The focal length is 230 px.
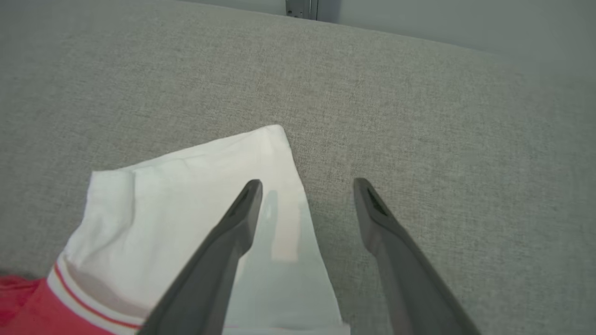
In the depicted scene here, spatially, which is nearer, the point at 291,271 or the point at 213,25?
the point at 291,271

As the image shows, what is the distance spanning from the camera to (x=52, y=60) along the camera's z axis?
159 mm

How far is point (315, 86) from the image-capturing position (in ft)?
0.54

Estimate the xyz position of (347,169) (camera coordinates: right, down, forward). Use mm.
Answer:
(31, 2, 144)

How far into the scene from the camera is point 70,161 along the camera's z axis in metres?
0.14

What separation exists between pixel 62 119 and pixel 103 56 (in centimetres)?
5.4

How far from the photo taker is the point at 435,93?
167 millimetres

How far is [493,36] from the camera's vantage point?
0.39m

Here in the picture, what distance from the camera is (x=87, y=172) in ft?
0.44

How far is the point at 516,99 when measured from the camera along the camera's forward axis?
171 mm

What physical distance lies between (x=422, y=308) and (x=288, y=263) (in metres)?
0.08

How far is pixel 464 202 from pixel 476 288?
50 millimetres

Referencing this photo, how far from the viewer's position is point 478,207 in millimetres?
142

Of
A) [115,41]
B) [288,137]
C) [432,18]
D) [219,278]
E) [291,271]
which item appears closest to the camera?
[219,278]

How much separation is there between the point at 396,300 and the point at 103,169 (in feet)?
0.54

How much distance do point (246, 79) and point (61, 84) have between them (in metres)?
0.13

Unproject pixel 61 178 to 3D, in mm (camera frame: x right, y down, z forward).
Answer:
(-142, 7, 132)

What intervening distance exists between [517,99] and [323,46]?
0.16 metres

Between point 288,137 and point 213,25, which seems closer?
point 288,137

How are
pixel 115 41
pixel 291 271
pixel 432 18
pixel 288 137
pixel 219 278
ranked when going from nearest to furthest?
pixel 219 278, pixel 291 271, pixel 288 137, pixel 115 41, pixel 432 18

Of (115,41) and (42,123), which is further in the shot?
(115,41)

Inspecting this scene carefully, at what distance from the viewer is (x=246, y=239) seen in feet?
0.27

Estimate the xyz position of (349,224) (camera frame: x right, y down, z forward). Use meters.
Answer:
(0.031, 0.034, 0.134)
